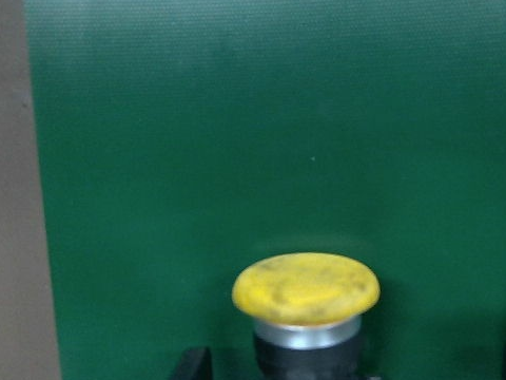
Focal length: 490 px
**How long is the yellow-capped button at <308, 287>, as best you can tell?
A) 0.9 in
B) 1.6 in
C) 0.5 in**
B)

